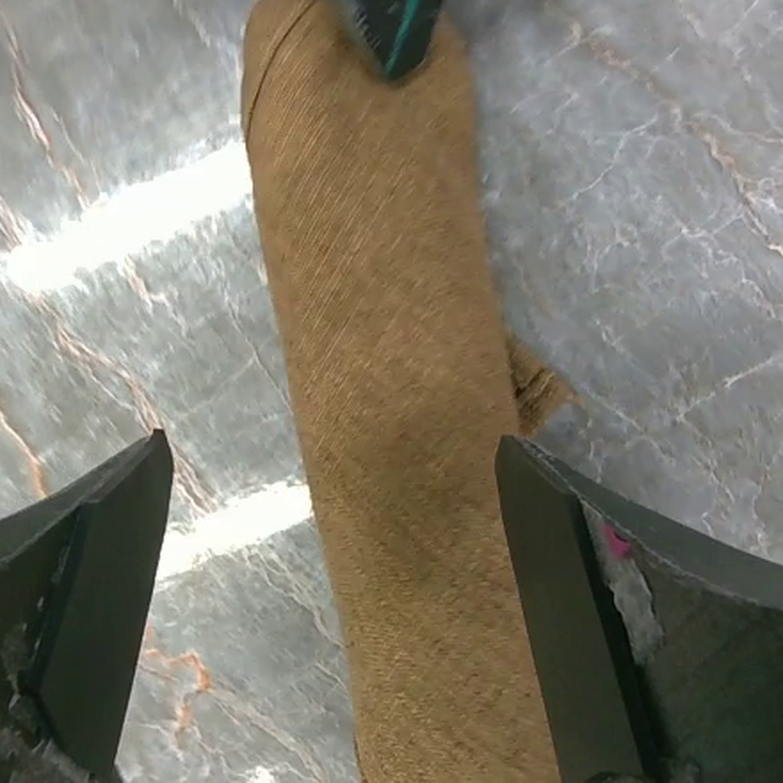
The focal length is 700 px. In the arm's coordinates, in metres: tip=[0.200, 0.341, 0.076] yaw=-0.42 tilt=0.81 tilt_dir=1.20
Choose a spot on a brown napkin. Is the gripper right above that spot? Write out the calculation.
Brown napkin: pixel (406, 387)
Going straight down, the gripper lands at: (339, 432)
Error right in the picture ≈ 0.017 m
Error up in the picture ≈ 0.012 m
Picture right, in the arm's axes = (cos(yaw), sin(yaw)) = (cos(-0.42), sin(-0.42)) = (0.913, -0.408)
Picture up, in the arm's axes = (-sin(yaw), cos(yaw)) = (0.408, 0.913)
Move = error right × picture right + error up × picture up = 0.017 × (0.913, -0.408) + 0.012 × (0.408, 0.913) = (0.020, 0.004) m
New position = tip + move = (0.200, 0.341) + (0.020, 0.004) = (0.220, 0.345) m
Distance to move = √(0.020² + 0.004²) = 0.02040 m
Lined up (within 0.02 m)? 0.02040 ≥ 0.02, so no
